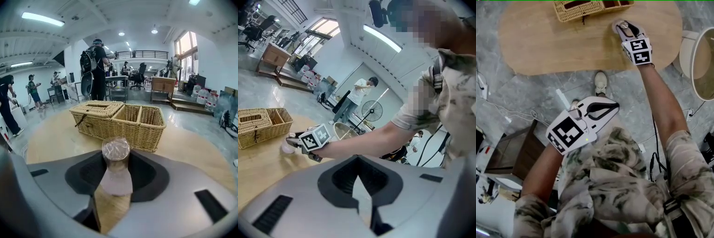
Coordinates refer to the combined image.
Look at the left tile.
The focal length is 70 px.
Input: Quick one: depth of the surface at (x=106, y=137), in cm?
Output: approx. 22.7cm
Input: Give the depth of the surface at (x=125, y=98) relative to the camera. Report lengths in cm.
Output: approx. 216.1cm
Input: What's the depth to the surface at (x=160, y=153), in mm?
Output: approx. 182mm
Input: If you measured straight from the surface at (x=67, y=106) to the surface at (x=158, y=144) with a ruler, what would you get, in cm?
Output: approx. 296.5cm
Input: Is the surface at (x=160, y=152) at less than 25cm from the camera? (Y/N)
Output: Y
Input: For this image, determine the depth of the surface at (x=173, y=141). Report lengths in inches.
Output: approx. 8.3in
